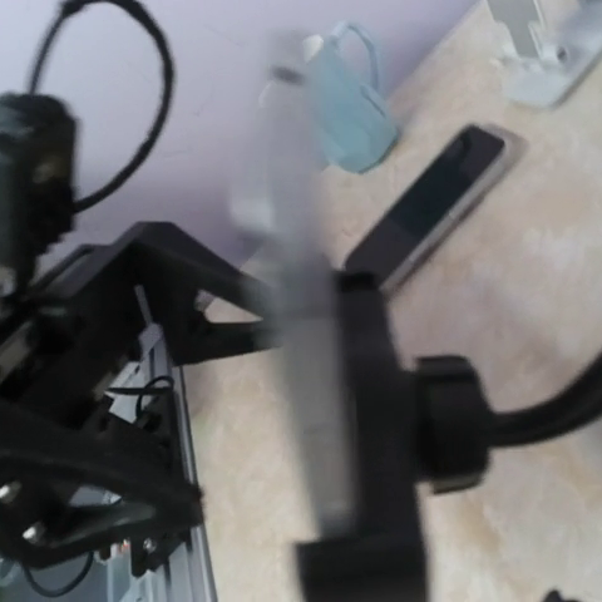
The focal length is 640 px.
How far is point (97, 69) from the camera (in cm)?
58.1
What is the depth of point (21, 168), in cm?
17.5
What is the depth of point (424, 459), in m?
0.120
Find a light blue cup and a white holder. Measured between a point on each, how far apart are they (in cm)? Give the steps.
Light blue cup: pixel (359, 132), depth ≈ 54.1 cm
White holder: pixel (548, 63), depth ≈ 41.4 cm
Difference across the image ≈ 13.1 cm
Depth difference = 54.1 - 41.4 = 12.7 cm
Straight-line distance = sqrt(difference across the image^2 + depth difference^2) = sqrt(13.1^2 + 12.7^2) = 18.2 cm
